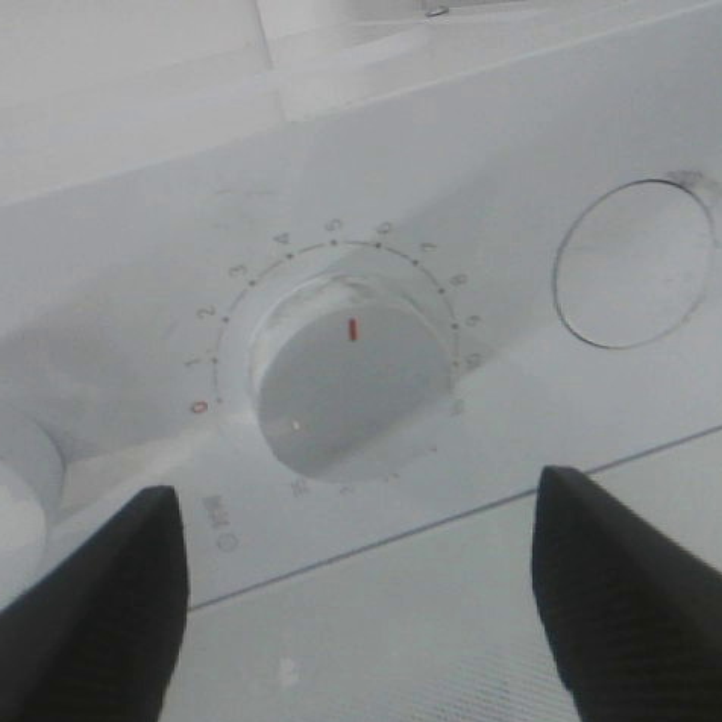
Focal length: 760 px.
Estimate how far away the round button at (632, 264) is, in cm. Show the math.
Actual span ≈ 3.4 cm
Endpoints: (616, 348), (649, 181)
Apparent span = √((649 − 616)² + (348 − 181)²) = 170 px
Distance = focal length × actual span / apparent span = 760 × 3.4 / 170 = 15.2 cm
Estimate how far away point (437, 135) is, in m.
0.14
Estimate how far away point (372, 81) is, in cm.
15.1
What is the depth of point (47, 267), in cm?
13.0
